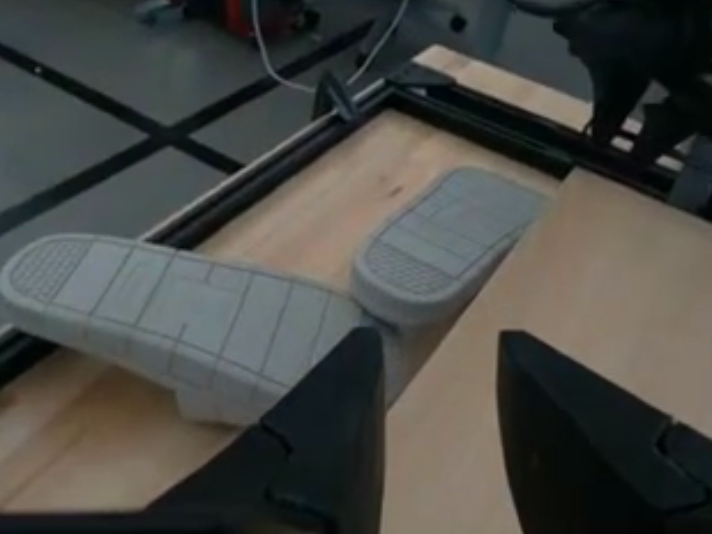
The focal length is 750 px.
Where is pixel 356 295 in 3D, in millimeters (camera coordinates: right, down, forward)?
(0, 19, 492)

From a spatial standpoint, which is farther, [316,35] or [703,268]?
[316,35]

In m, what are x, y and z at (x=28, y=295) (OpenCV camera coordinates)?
(-0.190, 0.017, 0.439)

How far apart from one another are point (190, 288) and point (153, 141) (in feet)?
6.60

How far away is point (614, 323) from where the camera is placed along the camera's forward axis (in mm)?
371

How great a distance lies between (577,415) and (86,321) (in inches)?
15.67

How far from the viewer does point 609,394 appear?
82mm

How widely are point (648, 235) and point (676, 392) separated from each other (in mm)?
120

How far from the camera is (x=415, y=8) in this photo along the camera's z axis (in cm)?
324.3

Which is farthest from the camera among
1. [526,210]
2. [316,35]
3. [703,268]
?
[316,35]

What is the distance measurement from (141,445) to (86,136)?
2.08 m

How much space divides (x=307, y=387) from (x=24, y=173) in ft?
7.51

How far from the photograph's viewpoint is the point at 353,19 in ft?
10.76

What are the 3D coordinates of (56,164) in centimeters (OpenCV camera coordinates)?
(-88.0, -30.3, 220.1)

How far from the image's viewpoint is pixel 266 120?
100.18 inches

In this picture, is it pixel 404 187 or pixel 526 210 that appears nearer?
pixel 526 210

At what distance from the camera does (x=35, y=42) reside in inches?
107.67

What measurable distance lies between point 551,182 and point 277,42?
8.083 ft

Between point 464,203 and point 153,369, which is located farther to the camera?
point 464,203

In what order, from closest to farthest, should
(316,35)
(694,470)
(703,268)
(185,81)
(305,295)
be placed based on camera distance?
(694,470)
(703,268)
(305,295)
(185,81)
(316,35)

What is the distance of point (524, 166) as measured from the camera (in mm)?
754

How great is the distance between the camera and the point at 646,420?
0.08 m

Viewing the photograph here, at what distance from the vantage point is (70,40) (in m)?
2.79
